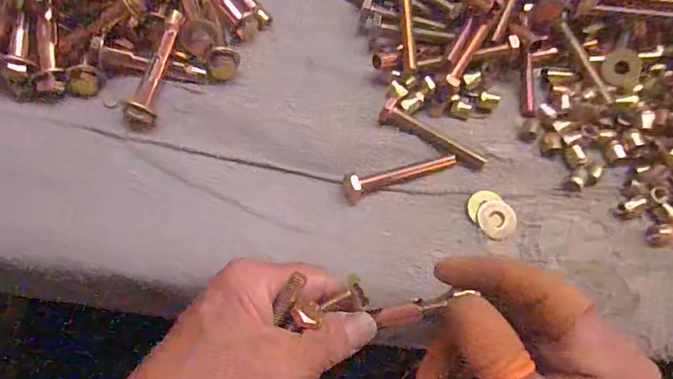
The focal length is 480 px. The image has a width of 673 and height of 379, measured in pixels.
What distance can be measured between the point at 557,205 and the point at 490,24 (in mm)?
110

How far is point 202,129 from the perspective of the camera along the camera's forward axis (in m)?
0.26

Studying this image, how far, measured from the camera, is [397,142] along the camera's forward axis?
275mm

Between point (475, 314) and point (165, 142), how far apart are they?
0.573 ft

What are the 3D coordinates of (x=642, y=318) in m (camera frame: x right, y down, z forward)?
(0.154, 0.066, 0.256)

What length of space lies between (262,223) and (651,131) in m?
0.22

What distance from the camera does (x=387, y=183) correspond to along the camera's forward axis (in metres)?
0.26

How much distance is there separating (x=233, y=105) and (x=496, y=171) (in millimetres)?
151

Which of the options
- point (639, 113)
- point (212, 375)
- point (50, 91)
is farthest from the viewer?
point (639, 113)

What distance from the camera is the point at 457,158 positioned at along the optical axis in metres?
0.27

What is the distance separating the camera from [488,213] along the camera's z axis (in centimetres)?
26.3

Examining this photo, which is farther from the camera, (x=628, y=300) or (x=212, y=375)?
(x=628, y=300)

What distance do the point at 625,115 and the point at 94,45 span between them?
29.6 cm

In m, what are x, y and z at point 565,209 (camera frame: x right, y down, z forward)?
(0.124, 0.011, 0.274)

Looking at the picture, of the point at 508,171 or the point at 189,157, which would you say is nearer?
the point at 189,157

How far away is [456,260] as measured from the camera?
0.676 ft

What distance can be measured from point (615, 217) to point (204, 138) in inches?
8.96

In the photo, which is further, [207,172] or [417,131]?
[417,131]

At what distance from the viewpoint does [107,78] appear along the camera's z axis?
25.6 centimetres

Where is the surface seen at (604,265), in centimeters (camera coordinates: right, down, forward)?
(13.9, 4.0, 26.4)

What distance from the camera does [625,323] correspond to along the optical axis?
25.3 centimetres

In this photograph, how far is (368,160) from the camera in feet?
0.87

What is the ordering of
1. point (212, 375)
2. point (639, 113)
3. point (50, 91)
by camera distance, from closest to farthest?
point (212, 375)
point (50, 91)
point (639, 113)
